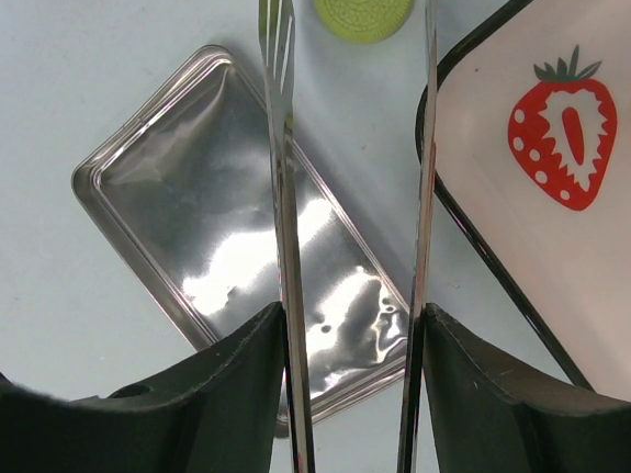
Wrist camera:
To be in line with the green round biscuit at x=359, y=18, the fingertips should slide 0.3 cm right.
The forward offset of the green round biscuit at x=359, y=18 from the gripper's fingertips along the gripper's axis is 12.4 cm.
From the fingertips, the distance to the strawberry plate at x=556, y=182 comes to 11.9 cm.
